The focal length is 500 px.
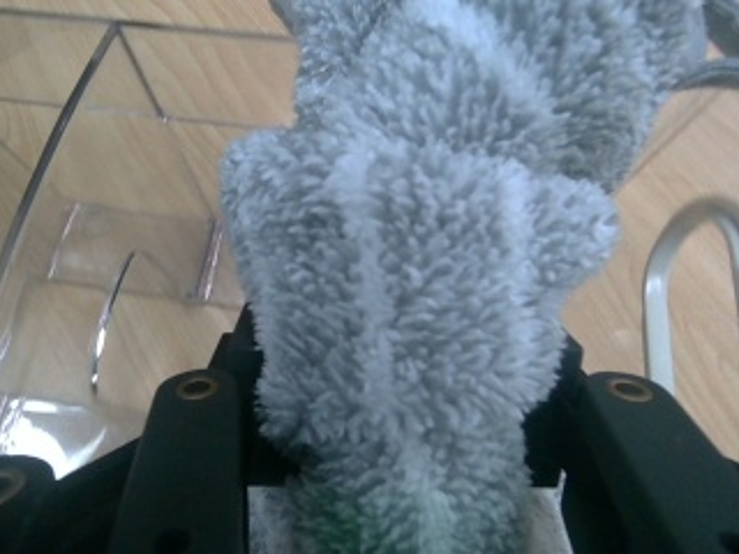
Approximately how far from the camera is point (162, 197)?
9.88 inches

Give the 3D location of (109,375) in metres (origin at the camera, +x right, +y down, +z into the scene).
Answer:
(-0.118, 0.045, 0.221)

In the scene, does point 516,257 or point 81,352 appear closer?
point 516,257

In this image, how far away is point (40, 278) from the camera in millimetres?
233

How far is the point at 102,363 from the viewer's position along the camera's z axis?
0.728ft

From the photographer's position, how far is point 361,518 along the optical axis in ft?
0.23

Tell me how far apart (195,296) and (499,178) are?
198mm

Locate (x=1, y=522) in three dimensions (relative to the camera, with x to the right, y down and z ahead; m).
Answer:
(-0.038, 0.026, 0.049)

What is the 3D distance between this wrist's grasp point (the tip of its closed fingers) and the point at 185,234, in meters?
0.16

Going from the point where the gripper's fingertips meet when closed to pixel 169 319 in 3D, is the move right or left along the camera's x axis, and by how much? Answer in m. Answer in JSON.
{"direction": "left", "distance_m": 0.096}

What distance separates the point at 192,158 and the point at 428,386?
23.0 cm

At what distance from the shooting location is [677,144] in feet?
0.91

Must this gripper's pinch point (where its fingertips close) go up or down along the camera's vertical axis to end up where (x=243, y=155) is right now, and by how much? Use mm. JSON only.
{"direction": "up", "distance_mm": 24}

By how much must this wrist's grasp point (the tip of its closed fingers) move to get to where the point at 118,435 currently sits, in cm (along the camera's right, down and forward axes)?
(-11.1, 6.3, 10.0)

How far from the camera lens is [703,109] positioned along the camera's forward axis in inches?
11.31

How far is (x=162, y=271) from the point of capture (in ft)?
0.78

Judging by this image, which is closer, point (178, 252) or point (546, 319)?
point (546, 319)

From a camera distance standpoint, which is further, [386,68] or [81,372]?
[81,372]

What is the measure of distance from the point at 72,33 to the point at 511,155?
1.045ft

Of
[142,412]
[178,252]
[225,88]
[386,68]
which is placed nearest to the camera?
[386,68]

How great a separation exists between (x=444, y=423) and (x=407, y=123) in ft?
0.13

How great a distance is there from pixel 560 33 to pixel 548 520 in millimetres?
68

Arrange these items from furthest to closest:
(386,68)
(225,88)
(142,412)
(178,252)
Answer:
(225,88) → (178,252) → (142,412) → (386,68)

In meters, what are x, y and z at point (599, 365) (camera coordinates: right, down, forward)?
(0.104, 0.041, 0.235)

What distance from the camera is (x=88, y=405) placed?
0.708ft

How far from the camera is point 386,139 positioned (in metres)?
0.07
